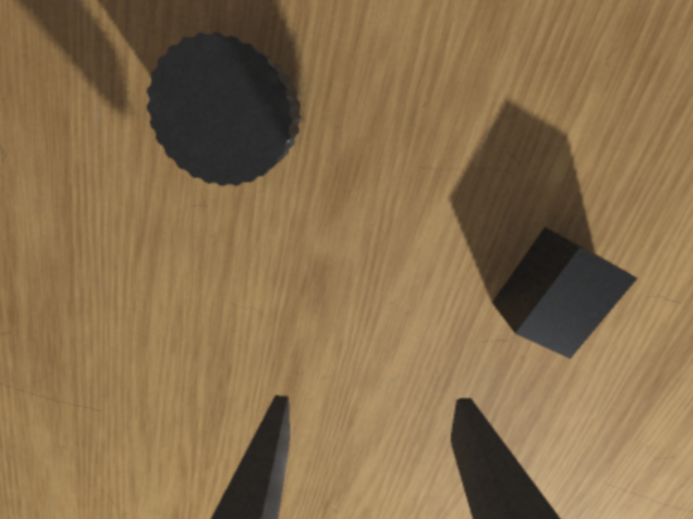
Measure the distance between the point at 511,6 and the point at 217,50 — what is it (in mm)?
87

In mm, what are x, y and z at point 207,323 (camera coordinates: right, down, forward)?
(-56, 26, 158)

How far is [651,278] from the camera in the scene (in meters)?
0.153

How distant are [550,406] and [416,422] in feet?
0.195

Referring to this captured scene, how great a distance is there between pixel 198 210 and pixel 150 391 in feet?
0.279

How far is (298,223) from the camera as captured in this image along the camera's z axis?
14.4 cm

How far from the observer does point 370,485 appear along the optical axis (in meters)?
0.191

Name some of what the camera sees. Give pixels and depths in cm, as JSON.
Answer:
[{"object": "block", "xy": [560, 293], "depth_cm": 12.9}, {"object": "cap", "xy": [222, 109], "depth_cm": 10.5}]

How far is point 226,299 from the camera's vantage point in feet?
0.506

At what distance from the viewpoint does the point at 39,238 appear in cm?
14.5

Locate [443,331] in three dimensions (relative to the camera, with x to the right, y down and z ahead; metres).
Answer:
(0.039, 0.030, 0.161)

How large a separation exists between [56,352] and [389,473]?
0.156m

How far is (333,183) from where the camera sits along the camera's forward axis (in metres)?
0.139

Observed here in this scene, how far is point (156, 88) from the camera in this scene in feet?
0.339

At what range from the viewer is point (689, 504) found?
0.652ft
